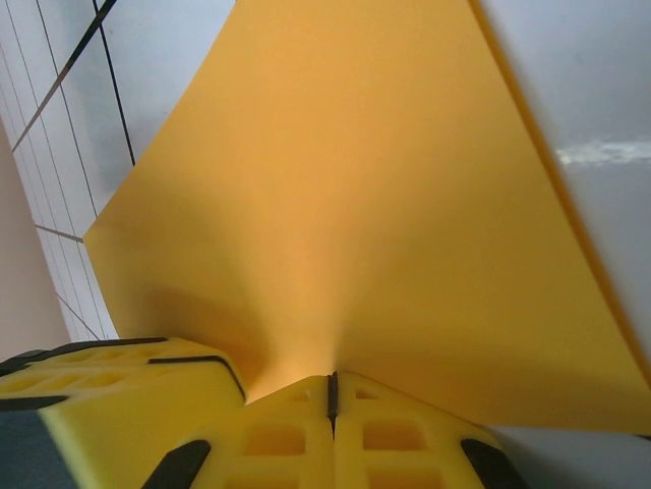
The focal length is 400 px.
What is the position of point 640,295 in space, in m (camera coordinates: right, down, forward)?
(0.036, 0.005, 0.045)

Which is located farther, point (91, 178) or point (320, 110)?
point (91, 178)

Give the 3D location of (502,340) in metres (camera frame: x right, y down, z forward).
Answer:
(0.027, 0.014, 0.060)

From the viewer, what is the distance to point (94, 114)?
0.630 ft

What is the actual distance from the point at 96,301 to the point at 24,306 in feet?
1.17

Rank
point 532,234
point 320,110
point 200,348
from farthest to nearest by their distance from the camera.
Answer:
point 200,348 > point 320,110 > point 532,234

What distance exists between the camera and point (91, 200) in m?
0.24

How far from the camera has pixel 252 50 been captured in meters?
0.09

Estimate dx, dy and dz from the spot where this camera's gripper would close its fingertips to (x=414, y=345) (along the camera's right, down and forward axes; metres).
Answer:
(0.014, -0.017, -0.020)

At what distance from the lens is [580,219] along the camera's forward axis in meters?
0.05

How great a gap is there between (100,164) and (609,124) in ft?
0.73

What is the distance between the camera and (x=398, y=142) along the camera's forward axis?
0.07m

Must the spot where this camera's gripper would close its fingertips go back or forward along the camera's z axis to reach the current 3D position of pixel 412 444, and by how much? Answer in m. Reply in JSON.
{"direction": "back", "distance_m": 0.022}

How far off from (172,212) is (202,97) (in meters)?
0.05

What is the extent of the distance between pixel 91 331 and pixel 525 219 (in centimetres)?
45.2

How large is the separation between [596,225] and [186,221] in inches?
4.73

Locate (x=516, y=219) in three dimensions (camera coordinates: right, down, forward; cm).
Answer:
(2.6, -0.4, 5.4)

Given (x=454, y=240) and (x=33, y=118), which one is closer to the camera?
(x=454, y=240)

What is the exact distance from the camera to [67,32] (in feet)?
0.62

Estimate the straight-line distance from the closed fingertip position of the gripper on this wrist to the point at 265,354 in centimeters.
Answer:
3.2

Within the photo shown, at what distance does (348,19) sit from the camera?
0.07 meters

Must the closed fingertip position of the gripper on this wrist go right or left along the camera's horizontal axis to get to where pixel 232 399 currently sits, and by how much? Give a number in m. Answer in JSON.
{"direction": "left", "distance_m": 0.026}

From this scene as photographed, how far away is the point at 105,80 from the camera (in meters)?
0.17

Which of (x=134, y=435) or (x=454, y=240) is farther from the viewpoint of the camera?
(x=134, y=435)

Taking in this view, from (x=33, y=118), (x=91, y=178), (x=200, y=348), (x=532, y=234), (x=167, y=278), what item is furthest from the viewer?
(x=33, y=118)

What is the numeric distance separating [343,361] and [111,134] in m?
0.15

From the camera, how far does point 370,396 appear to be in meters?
0.08
